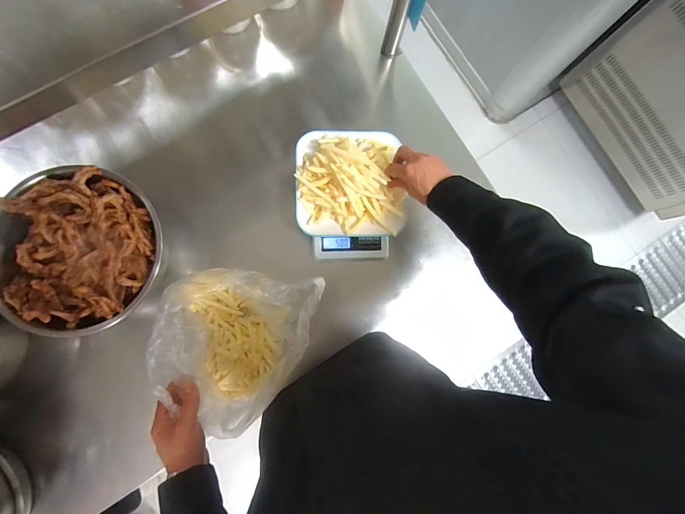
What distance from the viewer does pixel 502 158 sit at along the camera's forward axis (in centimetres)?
168.1

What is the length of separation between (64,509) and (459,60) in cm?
188.7

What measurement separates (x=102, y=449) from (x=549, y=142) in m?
2.00

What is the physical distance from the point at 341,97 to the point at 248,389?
0.67m

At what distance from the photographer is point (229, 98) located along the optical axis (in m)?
0.63

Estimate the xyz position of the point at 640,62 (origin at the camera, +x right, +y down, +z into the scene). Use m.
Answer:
(1.111, -0.725, 1.211)

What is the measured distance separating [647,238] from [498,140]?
798mm

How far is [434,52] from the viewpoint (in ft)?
4.85

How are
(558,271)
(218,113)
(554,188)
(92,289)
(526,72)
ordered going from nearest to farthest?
(558,271) → (92,289) → (218,113) → (526,72) → (554,188)

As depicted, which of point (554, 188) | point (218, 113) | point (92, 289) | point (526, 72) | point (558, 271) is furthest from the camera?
point (554, 188)

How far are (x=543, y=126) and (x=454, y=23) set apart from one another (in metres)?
0.65

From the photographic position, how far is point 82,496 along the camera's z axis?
0.61 m

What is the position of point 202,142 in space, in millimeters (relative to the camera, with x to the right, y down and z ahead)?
(-278, -229, 648)

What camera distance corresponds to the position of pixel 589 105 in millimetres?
1435

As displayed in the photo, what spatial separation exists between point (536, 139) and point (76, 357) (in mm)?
1926

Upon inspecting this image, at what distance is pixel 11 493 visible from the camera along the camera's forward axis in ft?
1.68

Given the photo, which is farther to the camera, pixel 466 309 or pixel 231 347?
pixel 466 309

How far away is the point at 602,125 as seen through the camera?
4.693ft

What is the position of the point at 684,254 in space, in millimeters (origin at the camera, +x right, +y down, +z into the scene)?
(1574, -14, 1495)

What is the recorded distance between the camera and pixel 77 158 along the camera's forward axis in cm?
62.4

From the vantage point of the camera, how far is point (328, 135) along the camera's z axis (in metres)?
0.63

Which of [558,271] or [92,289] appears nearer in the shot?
[558,271]

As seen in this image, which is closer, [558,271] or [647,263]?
[558,271]
